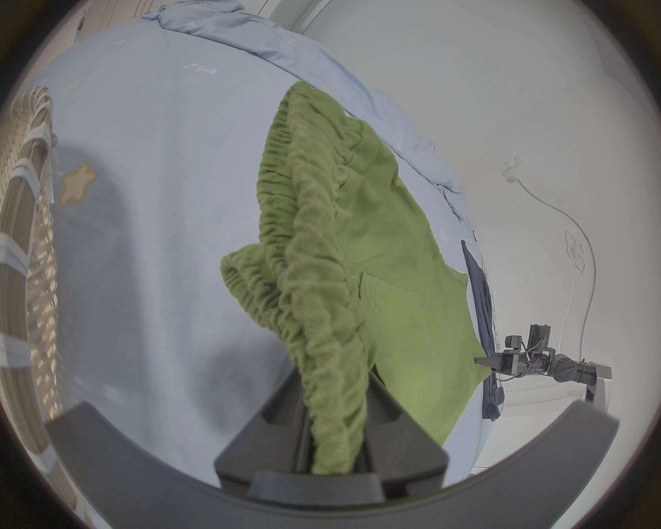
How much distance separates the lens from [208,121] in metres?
0.12

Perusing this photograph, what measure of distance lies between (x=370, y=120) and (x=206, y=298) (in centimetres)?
51.8

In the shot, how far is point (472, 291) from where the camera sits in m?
0.49

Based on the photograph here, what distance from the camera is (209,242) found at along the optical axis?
0.10 meters

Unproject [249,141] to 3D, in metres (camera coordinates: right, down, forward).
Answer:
(-0.078, -0.119, 0.142)

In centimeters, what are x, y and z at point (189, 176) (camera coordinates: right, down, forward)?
(-10.2, -6.4, 9.9)

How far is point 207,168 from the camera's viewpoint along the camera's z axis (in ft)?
0.36

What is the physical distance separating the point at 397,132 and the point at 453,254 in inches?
15.22

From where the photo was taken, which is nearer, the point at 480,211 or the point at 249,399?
the point at 249,399

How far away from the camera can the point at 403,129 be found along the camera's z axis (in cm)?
42.9

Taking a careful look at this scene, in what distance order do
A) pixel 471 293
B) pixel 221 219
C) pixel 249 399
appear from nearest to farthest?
pixel 249 399
pixel 221 219
pixel 471 293

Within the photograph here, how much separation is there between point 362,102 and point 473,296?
0.67m

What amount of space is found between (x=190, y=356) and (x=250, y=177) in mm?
135

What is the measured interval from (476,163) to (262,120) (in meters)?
1.66

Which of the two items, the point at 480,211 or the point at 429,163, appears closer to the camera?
the point at 429,163

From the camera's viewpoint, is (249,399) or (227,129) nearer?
(249,399)

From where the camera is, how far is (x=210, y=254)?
9.7 cm

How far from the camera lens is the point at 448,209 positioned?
64.6 centimetres

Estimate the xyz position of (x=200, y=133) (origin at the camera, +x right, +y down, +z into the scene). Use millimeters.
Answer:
(-114, -116, 112)

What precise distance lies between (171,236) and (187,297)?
3.9 centimetres

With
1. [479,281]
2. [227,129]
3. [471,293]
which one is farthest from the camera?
[479,281]

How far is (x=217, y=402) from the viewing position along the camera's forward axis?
72 millimetres

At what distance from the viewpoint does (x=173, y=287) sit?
7.9 cm
